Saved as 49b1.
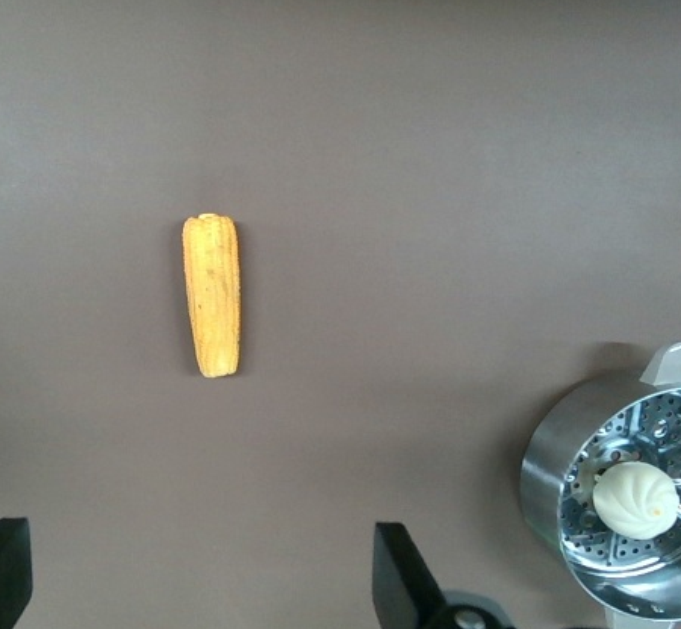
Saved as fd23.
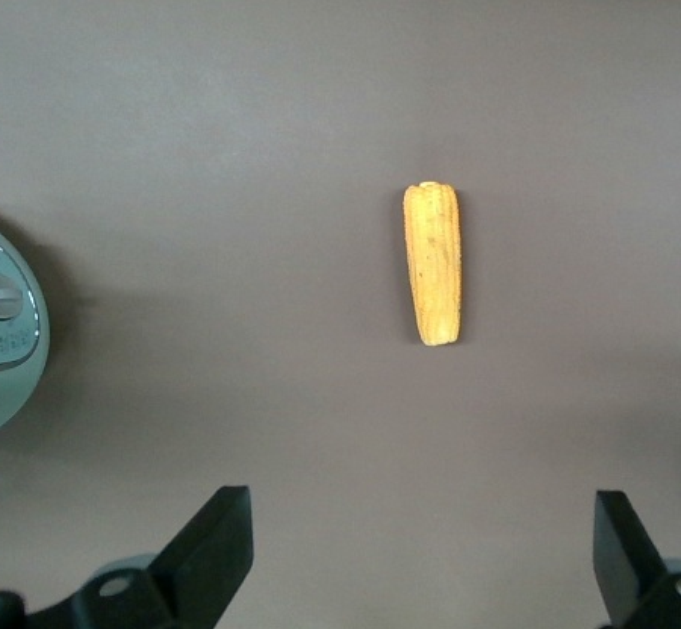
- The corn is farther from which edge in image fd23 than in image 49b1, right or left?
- Left
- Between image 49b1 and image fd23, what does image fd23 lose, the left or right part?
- Right
